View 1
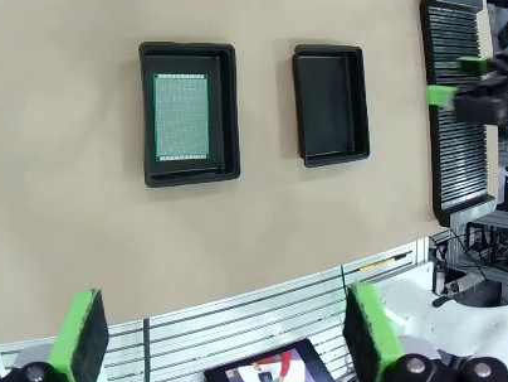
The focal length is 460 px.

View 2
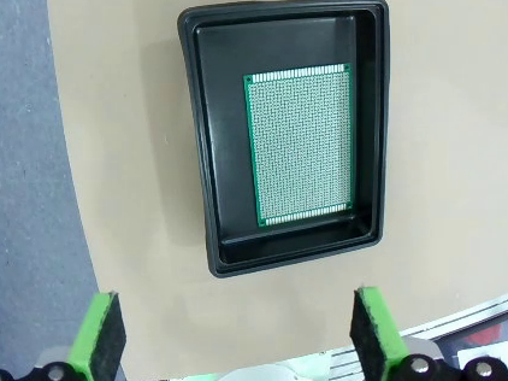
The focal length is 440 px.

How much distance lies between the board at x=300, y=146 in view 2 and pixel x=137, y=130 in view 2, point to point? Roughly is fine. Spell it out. one hundred twenty millimetres
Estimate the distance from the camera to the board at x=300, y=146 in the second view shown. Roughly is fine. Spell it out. three hundred twenty-one millimetres
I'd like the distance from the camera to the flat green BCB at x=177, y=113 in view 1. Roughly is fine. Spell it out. six hundred sixteen millimetres
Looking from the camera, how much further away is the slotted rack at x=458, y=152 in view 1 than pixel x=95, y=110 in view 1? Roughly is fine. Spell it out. three hundred thirty-two millimetres
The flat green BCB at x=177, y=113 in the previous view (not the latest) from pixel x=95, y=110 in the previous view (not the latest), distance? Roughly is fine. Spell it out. one hundred seventeen millimetres
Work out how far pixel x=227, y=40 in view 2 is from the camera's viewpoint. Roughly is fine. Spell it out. two hundred seventy-five millimetres
